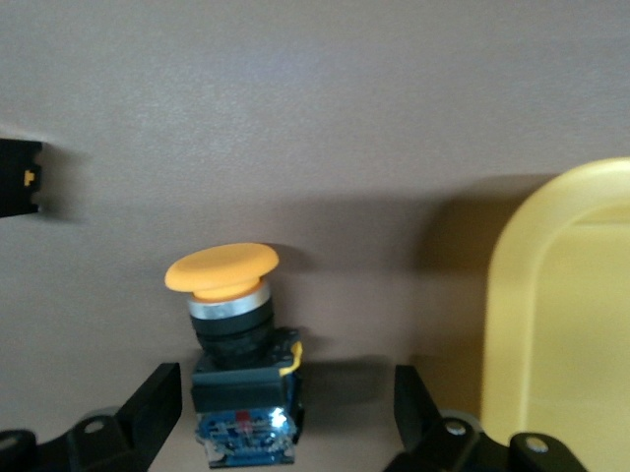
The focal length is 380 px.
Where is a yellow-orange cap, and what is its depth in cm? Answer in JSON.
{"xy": [220, 274], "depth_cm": 12.2}
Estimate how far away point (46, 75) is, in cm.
14.4
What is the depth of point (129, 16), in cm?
13.9
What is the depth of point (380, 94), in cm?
13.8
